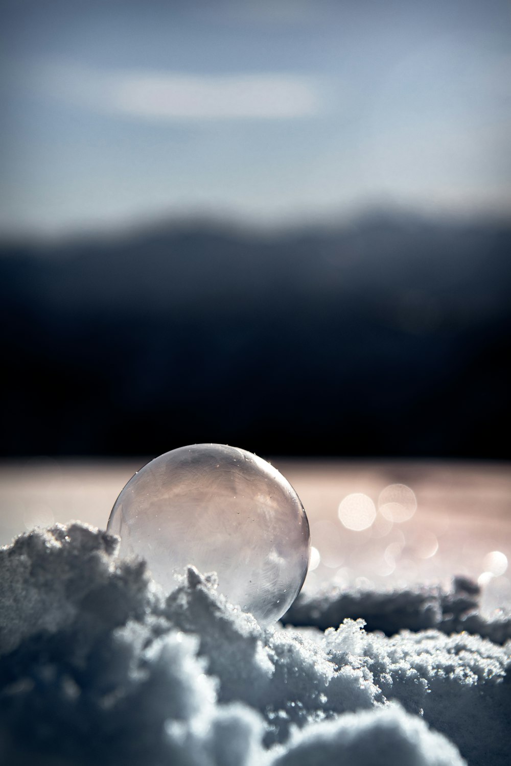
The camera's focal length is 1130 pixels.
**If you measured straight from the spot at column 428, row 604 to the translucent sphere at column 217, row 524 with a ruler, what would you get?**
4.5 inches

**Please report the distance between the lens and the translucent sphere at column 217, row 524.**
10.8 inches

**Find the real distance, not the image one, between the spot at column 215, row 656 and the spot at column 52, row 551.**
1.7 inches

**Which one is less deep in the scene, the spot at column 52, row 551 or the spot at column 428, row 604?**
the spot at column 52, row 551

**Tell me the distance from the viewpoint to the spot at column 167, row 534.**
10.7 inches

